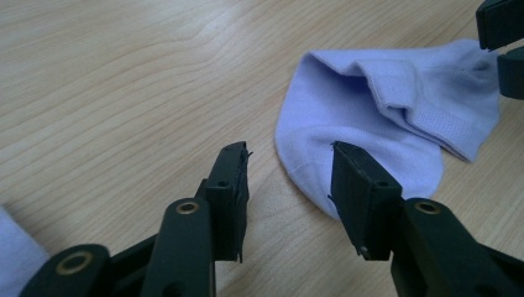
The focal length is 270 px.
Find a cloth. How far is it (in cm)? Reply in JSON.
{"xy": [403, 102], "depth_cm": 11.8}
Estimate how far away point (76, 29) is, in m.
0.181
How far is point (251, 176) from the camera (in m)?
0.128
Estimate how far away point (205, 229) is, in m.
0.060
